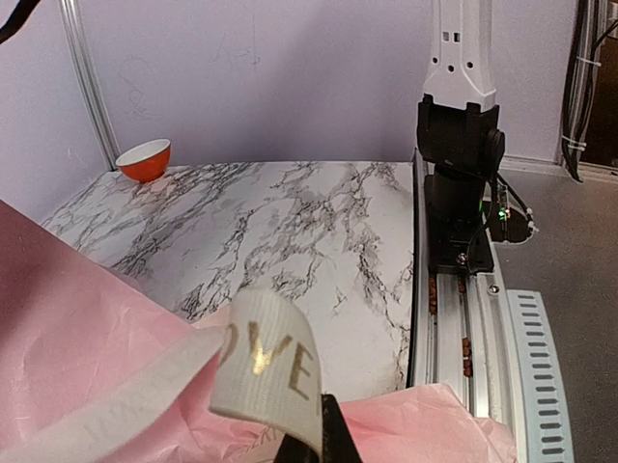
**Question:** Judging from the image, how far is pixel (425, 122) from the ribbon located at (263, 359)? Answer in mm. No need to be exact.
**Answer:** Around 291 mm, point to point.

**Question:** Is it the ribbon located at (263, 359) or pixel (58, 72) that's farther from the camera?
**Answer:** That's pixel (58, 72).

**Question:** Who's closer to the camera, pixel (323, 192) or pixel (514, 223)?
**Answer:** Pixel (514, 223) is the nearer one.

